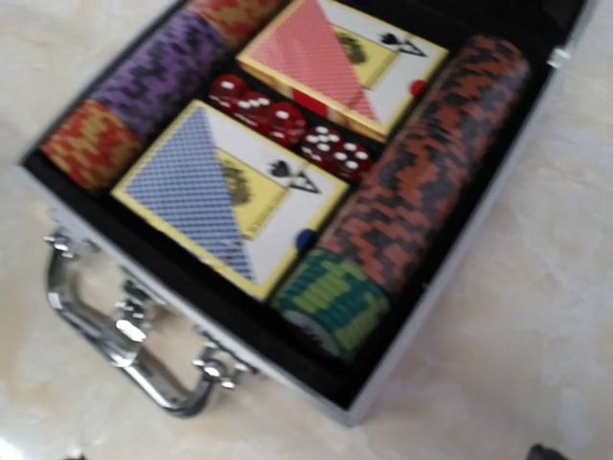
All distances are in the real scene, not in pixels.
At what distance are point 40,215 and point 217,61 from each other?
0.129 meters

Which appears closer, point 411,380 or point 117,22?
point 411,380

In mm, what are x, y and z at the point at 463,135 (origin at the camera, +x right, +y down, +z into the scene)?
(68, -40, 200)

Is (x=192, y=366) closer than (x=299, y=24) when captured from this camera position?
Yes

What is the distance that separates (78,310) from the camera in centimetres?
22.1

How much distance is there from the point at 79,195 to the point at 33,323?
0.073 meters

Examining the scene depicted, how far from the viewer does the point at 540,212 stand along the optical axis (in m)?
0.230

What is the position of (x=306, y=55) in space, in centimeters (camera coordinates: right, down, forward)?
(0.2, -9.1, 24.6)

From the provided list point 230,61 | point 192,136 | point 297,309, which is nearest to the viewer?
point 297,309

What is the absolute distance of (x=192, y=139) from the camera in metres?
0.231

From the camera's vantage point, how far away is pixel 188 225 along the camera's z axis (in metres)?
0.213

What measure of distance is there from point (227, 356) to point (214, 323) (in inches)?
0.54

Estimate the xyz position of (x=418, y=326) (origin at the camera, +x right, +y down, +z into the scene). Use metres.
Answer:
(0.044, 0.037, 0.183)

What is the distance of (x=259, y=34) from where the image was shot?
26.1cm

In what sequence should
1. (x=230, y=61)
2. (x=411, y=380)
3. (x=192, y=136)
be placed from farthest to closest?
(x=230, y=61), (x=192, y=136), (x=411, y=380)

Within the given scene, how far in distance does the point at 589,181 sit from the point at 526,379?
0.111m

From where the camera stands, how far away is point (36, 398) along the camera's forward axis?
0.212m

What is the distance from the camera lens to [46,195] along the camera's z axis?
217mm

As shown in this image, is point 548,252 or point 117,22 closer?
point 548,252

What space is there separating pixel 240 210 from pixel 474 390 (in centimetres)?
12.9

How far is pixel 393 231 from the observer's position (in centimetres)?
18.5

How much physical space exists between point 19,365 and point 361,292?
0.173 meters

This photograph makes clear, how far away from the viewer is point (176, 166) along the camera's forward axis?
22.5 centimetres
